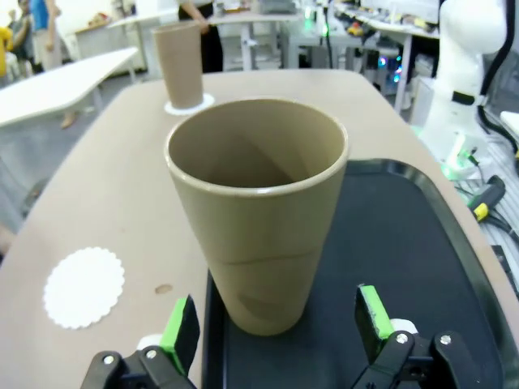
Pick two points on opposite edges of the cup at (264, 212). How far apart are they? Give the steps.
Real size ≈ 7.1 cm
Edge pixels: (198, 239), (341, 181)
Apparent size = √((341 - 198)² + (239 - 181)²) = 154 px
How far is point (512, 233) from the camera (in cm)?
43.2
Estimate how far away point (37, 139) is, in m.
2.46
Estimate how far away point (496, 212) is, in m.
0.48
